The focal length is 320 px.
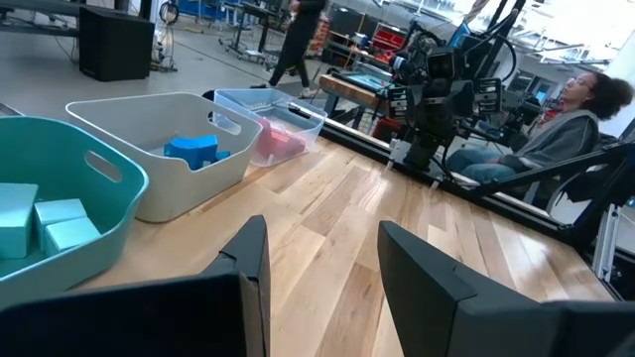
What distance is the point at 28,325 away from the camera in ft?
0.129

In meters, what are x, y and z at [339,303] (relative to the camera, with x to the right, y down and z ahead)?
(0.019, 0.118, 0.310)

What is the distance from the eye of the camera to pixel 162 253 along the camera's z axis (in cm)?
29.3

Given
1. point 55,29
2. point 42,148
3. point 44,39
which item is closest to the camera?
point 42,148

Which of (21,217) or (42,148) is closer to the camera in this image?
(21,217)

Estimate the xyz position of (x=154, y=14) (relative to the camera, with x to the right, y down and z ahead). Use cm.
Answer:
(-176.6, -178.2, 339.3)

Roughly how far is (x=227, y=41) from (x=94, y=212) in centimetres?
520.2

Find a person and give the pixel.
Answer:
(585, 118)

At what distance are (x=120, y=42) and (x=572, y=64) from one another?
454.0 cm

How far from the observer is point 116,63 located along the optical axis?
280.4cm

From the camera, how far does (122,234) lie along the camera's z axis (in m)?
0.245

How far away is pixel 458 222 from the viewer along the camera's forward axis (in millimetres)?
579

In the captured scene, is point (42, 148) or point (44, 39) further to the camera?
point (44, 39)

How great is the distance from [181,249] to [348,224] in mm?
223

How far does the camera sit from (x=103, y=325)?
42 mm

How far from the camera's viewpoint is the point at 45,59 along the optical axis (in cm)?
275.8

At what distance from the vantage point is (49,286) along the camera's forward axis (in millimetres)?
209

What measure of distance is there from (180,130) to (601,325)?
50.8cm
